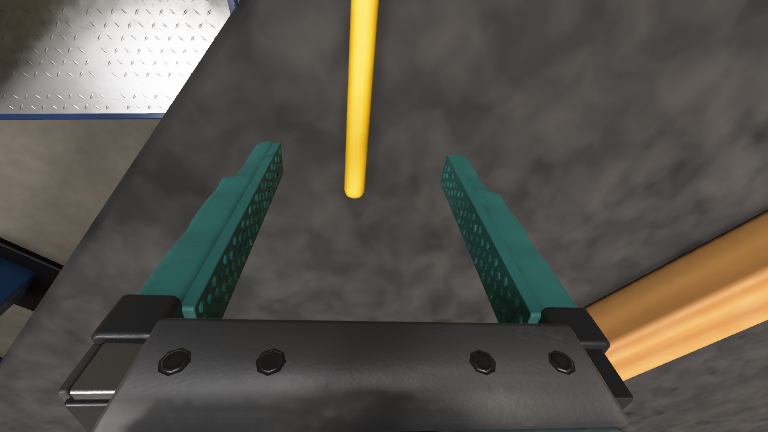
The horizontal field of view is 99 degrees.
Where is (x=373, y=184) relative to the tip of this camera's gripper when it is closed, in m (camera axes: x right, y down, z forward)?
(0.000, -0.002, 0.135)

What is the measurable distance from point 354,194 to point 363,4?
0.139 m

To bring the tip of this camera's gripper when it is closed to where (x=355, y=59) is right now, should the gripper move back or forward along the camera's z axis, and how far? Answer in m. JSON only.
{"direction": "forward", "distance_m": 0.059}

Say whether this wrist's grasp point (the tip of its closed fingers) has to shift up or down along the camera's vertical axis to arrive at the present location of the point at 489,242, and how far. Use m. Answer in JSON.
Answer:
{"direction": "down", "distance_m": 0.035}

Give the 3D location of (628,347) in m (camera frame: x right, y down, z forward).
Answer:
(0.272, 0.147, 0.365)

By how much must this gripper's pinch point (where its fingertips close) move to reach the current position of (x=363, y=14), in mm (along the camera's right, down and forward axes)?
(-3, -103, 44)

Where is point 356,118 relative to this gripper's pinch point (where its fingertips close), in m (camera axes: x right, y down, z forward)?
(-0.011, -0.047, 0.082)

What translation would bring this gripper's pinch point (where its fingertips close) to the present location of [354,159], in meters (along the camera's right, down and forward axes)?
(-0.014, -0.019, 0.100)

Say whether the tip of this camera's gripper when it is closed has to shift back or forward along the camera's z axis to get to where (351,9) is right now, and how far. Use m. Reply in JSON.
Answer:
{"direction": "forward", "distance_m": 0.047}

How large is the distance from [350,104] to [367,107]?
0.013 meters

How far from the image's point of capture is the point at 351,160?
10.52 inches

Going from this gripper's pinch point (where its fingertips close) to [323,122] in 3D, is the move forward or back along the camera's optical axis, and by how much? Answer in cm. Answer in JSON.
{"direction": "forward", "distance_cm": 10.0}

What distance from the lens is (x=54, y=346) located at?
404mm

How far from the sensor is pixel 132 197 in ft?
0.968

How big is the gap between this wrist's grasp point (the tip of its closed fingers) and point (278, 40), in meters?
0.134

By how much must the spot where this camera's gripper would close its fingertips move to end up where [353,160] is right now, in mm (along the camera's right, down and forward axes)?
(-15, -19, 101)

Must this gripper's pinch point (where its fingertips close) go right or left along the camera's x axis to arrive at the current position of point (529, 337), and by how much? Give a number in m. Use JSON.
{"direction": "right", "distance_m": 0.038}

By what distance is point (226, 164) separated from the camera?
28.2cm

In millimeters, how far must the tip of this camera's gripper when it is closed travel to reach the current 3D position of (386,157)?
123
